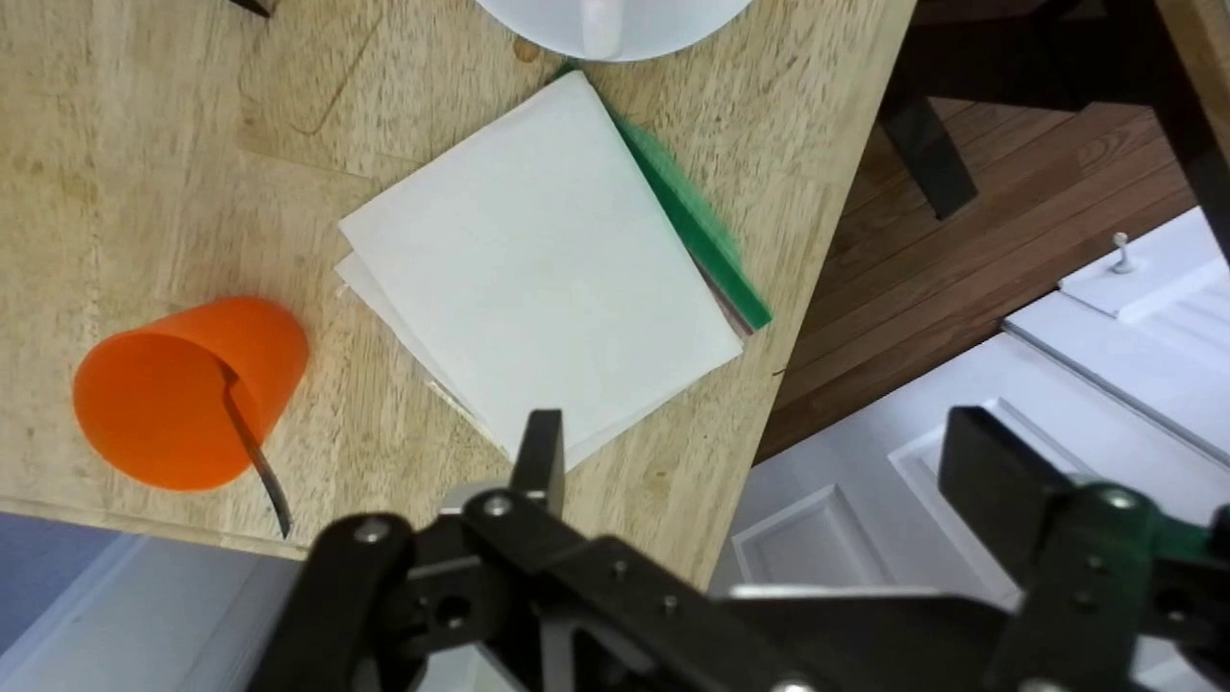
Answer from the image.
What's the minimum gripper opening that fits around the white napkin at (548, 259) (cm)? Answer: 15.2
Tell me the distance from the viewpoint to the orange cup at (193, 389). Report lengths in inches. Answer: 12.2
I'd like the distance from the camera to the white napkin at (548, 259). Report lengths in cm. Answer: 36.1
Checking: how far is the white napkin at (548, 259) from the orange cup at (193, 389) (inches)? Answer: 6.7
